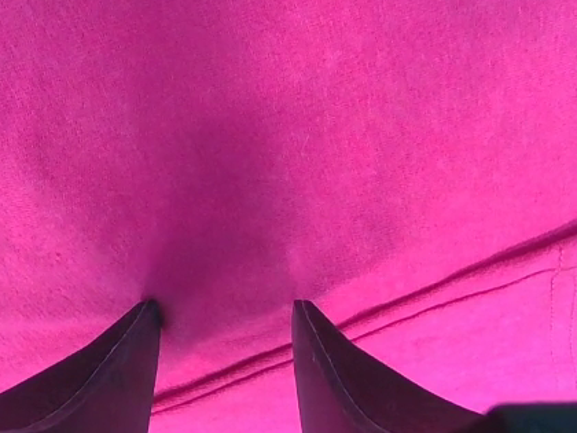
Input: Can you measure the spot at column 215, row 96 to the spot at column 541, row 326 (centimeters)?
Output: approx. 14 centimetres
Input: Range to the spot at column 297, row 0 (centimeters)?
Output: approx. 11 centimetres
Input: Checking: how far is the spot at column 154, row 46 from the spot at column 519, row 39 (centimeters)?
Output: approx. 8 centimetres
